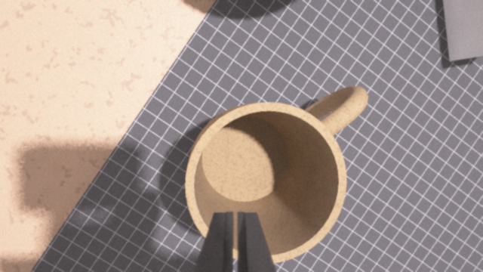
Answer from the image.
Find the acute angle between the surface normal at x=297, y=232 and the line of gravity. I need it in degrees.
89
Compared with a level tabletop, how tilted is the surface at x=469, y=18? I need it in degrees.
90
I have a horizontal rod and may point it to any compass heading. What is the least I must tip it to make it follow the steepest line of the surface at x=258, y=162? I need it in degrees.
0
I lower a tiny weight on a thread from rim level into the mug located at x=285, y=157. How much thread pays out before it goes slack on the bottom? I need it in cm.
7.7
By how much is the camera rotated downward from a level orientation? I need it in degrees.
81
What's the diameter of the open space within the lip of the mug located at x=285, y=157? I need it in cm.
6.6
